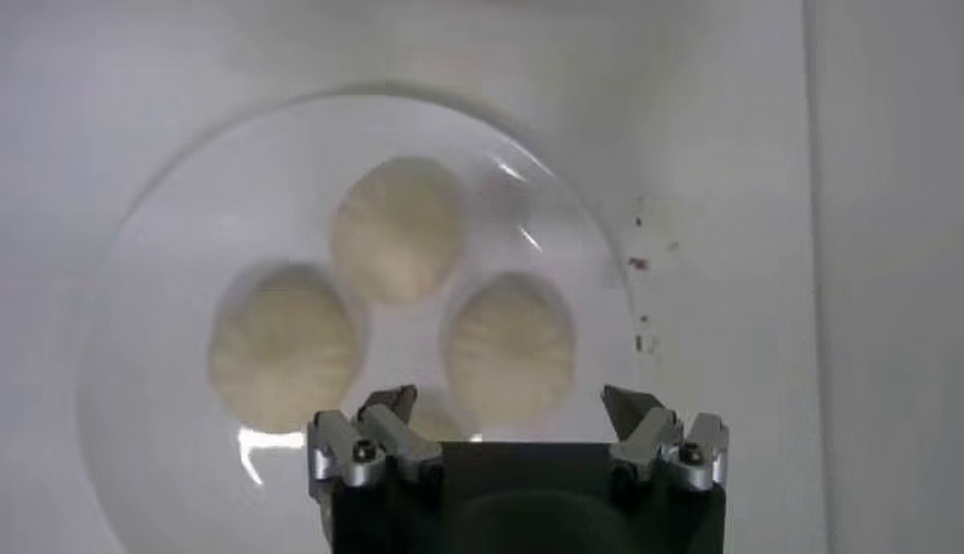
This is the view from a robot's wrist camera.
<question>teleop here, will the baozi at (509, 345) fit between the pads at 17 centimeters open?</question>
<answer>yes</answer>
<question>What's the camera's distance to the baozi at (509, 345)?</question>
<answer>The baozi at (509, 345) appears at a camera distance of 321 millimeters.</answer>
